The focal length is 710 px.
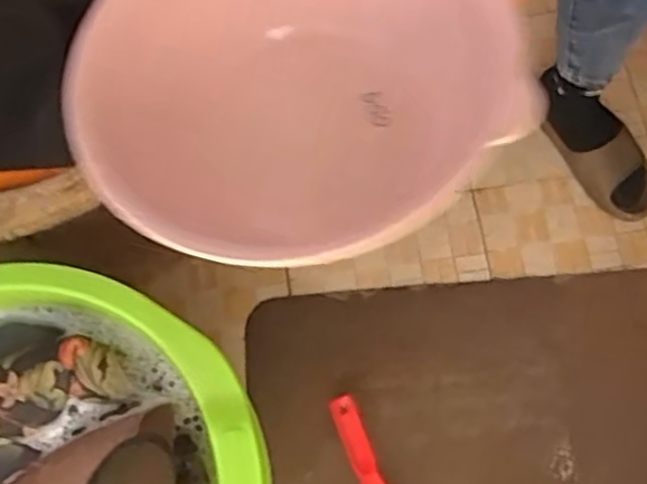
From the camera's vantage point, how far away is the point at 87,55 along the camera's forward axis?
16.84 inches

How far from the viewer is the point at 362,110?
496 millimetres

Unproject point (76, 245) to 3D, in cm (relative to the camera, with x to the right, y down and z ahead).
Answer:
(-34.5, 0.1, 100.3)

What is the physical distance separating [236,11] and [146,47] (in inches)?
2.74

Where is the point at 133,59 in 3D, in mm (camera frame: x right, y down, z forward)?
(-121, -117, 447)

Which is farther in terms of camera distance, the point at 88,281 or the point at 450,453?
the point at 450,453

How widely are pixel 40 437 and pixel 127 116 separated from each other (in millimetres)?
275

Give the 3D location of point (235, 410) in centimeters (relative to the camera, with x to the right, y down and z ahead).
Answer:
(-6.1, 11.6, 50.7)

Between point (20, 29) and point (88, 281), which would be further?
point (20, 29)

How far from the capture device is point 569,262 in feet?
3.33

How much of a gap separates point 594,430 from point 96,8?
0.81 m

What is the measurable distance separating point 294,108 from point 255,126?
0.03m

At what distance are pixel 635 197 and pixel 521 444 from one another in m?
0.38

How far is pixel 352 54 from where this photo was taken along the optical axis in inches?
19.65

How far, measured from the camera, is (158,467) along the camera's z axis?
0.49 m

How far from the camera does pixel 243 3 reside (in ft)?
1.58

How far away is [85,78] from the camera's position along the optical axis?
0.42 m

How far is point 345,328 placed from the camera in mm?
1015

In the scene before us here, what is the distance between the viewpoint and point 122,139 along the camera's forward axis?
0.43 meters

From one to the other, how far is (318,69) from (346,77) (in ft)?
0.07
